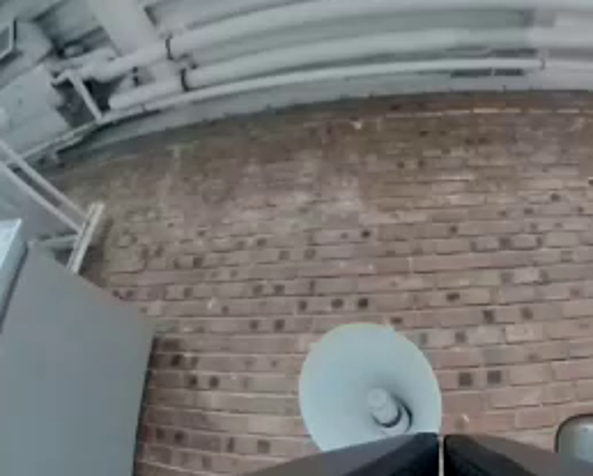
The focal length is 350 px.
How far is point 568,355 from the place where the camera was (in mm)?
688

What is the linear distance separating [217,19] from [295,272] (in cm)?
132.6

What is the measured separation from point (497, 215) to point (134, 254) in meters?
1.356

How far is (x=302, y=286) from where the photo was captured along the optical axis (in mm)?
1091

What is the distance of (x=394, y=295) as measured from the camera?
3.180ft

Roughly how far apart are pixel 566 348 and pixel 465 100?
3.658ft

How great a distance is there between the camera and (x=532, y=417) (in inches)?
25.76

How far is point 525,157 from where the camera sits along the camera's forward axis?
3.517 ft

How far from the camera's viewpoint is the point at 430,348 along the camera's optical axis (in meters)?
0.850

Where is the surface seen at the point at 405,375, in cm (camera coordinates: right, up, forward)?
(10.1, -13.8, 31.6)

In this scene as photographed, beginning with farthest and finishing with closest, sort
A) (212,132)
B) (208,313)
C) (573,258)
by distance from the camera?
(212,132)
(208,313)
(573,258)

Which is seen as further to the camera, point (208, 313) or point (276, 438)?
point (208, 313)

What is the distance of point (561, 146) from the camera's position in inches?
41.22

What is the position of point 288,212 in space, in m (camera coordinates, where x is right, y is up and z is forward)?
(-0.029, 0.089, 1.266)

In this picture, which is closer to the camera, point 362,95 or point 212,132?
point 362,95

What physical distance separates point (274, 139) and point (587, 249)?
4.207 feet

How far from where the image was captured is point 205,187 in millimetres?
1486

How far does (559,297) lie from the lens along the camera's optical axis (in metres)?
0.776

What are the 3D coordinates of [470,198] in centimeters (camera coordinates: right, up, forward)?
(56.4, 14.2, 105.3)

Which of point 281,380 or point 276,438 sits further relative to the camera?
point 281,380

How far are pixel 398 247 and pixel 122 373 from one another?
35.08 inches

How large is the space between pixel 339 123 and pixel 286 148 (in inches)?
9.58

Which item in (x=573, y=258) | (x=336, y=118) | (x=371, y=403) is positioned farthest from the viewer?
(x=336, y=118)
